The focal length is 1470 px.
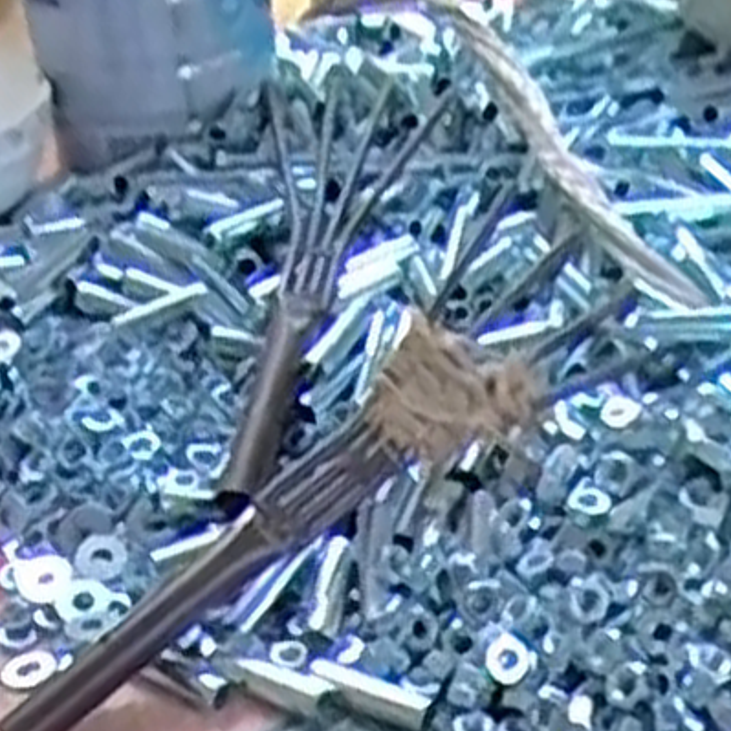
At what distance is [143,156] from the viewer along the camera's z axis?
2.404ft

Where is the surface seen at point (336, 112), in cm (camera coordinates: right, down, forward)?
(-1.4, -12.4, 73.4)

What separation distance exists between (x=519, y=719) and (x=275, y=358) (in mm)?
189

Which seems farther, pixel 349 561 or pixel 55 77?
pixel 55 77

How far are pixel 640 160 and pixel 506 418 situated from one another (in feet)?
0.838

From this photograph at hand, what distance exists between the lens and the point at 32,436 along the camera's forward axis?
1.865ft

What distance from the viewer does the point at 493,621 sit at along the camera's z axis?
472 mm

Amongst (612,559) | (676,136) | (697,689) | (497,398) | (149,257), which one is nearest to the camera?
(697,689)

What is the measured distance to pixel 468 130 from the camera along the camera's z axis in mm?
734

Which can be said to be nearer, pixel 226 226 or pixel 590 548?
pixel 590 548

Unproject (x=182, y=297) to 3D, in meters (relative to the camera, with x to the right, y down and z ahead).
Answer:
(-0.077, -0.028, 0.621)

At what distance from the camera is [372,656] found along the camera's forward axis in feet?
1.569

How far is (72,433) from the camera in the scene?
1.837 ft

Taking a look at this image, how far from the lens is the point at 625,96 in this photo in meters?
0.772

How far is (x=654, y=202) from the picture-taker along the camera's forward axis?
2.197 ft

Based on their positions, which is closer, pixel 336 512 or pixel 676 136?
pixel 336 512

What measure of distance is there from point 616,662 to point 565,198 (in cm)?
28.9

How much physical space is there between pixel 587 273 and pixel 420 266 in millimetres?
75

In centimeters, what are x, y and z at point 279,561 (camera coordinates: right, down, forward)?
(-2.9, 6.6, 49.5)

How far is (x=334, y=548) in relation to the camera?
507 millimetres

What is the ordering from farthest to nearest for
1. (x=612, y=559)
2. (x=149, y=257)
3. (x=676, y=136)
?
(x=676, y=136), (x=149, y=257), (x=612, y=559)

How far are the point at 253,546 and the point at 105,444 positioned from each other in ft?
0.316

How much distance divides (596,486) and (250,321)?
0.185 meters
